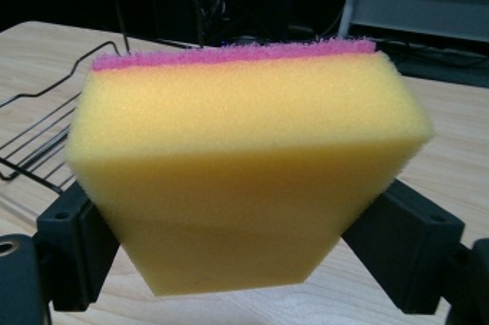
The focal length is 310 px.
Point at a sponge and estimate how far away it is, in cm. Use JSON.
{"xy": [240, 145], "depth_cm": 5.1}
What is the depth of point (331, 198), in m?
0.068
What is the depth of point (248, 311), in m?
0.198
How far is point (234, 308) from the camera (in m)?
0.200
